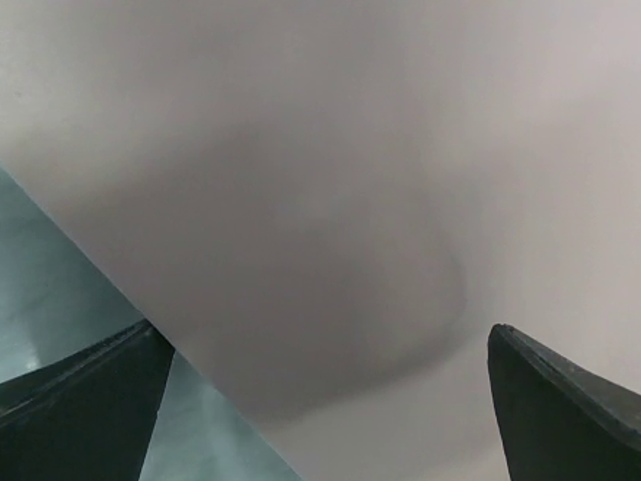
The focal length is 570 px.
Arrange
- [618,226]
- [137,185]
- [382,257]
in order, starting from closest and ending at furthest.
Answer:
[137,185] < [382,257] < [618,226]

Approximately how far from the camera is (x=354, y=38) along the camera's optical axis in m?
0.15

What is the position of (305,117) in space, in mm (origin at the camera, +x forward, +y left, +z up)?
(151, 4, 32)

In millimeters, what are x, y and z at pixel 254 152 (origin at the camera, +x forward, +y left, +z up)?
(148, 17, 22)

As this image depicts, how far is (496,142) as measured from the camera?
17.0 cm

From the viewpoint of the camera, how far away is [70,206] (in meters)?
0.14

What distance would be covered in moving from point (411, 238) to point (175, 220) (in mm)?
67

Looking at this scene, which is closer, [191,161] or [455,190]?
[191,161]

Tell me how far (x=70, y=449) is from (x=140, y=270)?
0.173 feet

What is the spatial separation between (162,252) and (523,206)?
0.359ft

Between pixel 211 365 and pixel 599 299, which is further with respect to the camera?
pixel 599 299

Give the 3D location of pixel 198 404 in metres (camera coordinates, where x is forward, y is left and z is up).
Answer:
(0.171, 0.036, -0.049)

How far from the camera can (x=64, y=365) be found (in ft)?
0.35

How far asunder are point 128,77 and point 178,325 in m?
0.06

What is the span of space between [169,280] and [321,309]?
43 millimetres

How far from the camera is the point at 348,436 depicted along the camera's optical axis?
0.17m

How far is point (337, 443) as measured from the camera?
173mm

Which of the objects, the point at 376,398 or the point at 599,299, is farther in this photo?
the point at 599,299

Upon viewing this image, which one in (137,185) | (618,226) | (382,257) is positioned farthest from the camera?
(618,226)

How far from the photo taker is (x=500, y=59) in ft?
0.54

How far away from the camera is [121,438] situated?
11.9 cm

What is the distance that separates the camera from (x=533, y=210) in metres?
0.18

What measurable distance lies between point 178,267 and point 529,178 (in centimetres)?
10.9
